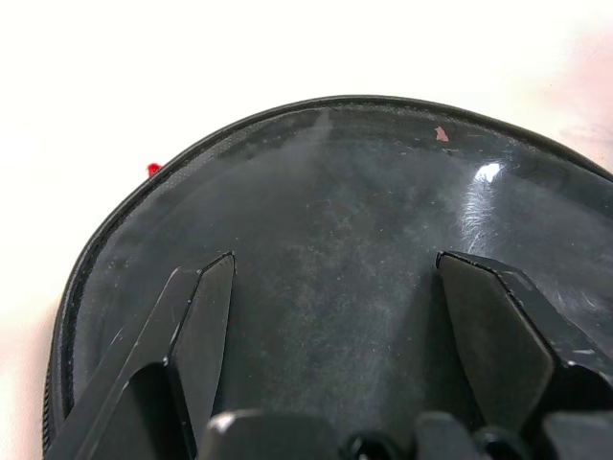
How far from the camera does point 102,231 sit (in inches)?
4.72

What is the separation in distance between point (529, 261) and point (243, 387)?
90mm

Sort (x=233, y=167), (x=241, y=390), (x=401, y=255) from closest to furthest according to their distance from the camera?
(x=241, y=390) < (x=401, y=255) < (x=233, y=167)

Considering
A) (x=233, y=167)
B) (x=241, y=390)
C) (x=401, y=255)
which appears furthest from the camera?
(x=233, y=167)

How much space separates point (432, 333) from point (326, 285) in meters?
0.031

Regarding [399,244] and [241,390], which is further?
[399,244]

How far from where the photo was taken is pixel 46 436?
0.086 m

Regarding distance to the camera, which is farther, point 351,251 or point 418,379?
point 351,251

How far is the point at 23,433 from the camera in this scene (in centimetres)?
9.0

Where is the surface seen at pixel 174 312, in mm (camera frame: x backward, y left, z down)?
(-67, 23, 15)

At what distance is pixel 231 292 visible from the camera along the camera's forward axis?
10.7cm

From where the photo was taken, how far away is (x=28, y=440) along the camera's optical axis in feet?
0.291

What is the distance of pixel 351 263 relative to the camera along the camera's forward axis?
11.3 centimetres

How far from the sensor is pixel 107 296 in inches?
4.18

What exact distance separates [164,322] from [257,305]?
0.137 feet

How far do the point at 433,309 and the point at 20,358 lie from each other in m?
0.113

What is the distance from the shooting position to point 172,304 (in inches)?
2.74

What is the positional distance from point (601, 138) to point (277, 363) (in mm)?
176

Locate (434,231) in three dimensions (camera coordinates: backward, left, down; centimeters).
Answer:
(-11.8, -4.0, 0.0)

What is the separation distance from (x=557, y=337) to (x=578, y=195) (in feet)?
0.275

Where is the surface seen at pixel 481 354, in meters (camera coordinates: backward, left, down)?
(-0.081, -0.038, 0.026)

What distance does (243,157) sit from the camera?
0.459 ft

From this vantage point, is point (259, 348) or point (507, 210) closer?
point (259, 348)
